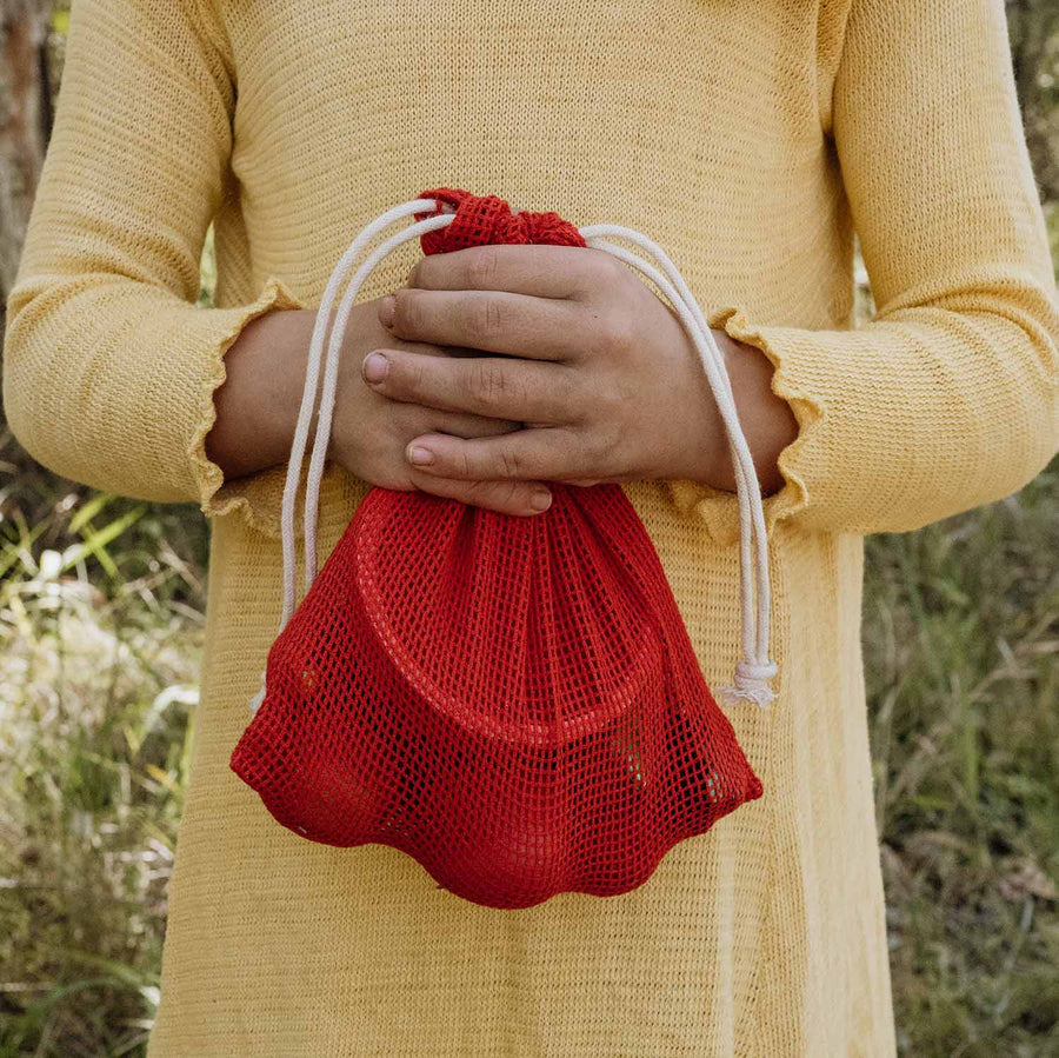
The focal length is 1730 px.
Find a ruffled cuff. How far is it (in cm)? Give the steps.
Location: (201, 466)
Opposite edges: (232, 511), (270, 275)
Apparent size = √((270 - 232)² + (511 - 275)²) = 239 px
Real size ≈ 7.7 cm
Distance = focal length · real size / apparent size = 1730 · 7.7 / 239 = 55.7 cm
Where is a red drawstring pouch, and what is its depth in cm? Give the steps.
Location: (501, 647)
Opposite edges: (448, 188), (525, 906)
Apparent size = √((525 - 448)² + (906 - 188)²) = 722 px
Real size ≈ 21.4 cm
Distance = focal length · real size / apparent size = 1730 · 21.4 / 722 = 51.3 cm
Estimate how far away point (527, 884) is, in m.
0.504
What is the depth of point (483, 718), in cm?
49.5
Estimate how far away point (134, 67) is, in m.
0.609
